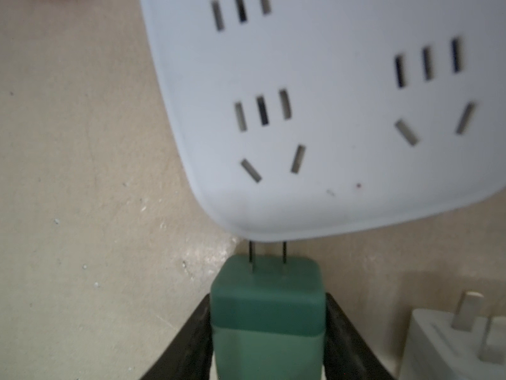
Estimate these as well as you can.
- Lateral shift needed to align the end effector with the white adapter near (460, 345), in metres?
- 0.069 m right
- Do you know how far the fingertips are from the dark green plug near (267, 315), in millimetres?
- Approx. 23 mm
